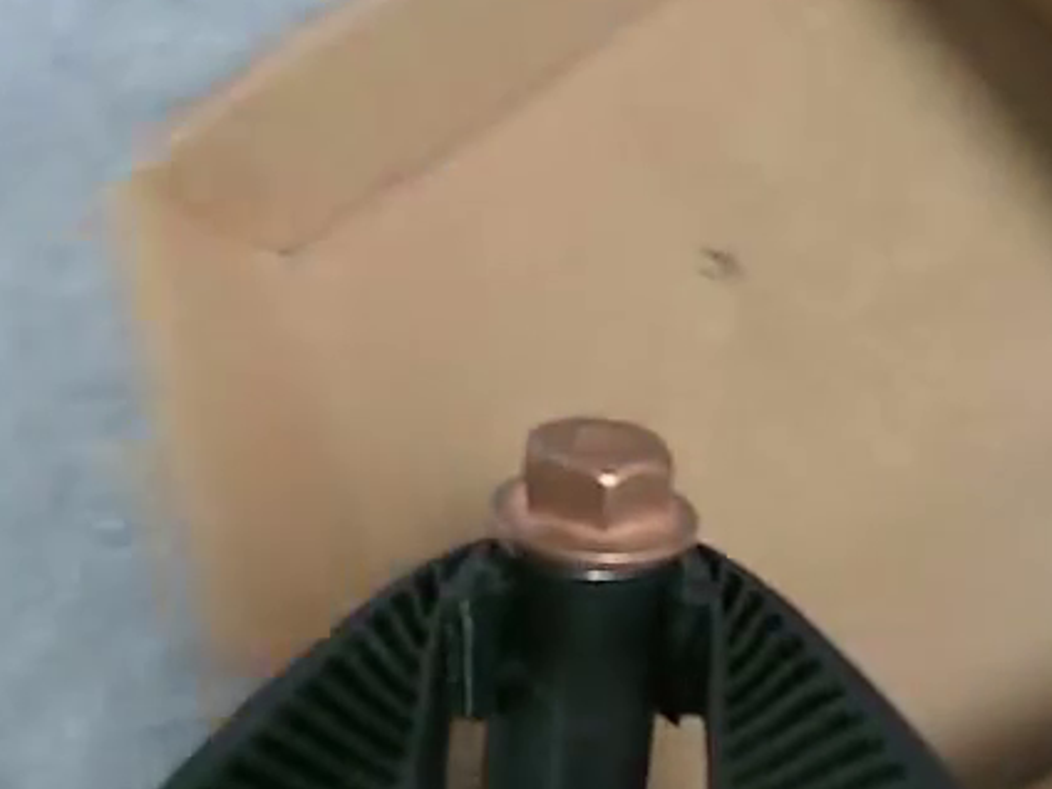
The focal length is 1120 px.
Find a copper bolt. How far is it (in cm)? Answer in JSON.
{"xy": [594, 502], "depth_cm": 11.6}
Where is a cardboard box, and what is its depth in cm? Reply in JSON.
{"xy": [837, 135], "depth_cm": 19.8}
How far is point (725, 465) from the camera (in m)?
0.184
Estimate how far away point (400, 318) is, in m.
0.221
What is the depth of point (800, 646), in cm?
10.9
